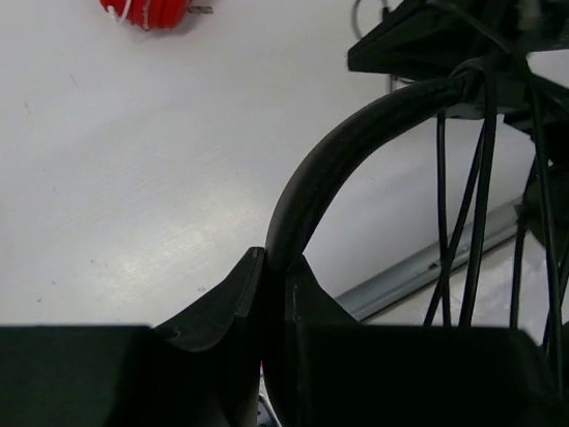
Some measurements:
the headband at (319, 163) depth value (inches):
4.6
farther object (the point at (266, 267) | the point at (164, 209)):
point at (164, 209)
the point at (408, 296) range from camera (inches):
19.0
depth of the point at (216, 64) (inches):
19.4
the point at (142, 26) camera distance (inches):
18.0
camera depth of the point at (263, 110) (inches):
19.4
